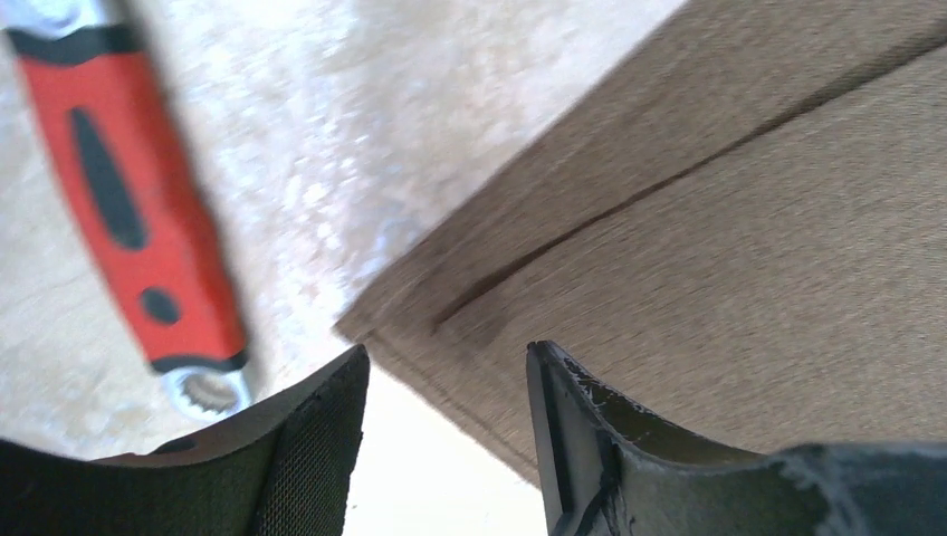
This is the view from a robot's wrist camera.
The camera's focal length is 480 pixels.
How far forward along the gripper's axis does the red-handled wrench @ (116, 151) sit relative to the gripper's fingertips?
1.1 in
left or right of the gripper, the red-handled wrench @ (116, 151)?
left
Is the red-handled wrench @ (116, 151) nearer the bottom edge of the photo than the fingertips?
no
